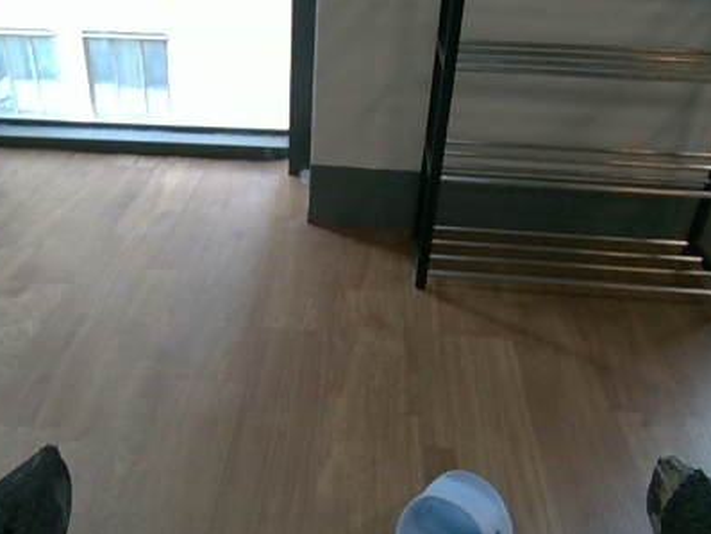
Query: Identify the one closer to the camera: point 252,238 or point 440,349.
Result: point 440,349
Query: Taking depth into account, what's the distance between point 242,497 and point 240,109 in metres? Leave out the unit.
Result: 1.45
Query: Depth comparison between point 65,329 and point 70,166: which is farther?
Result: point 70,166
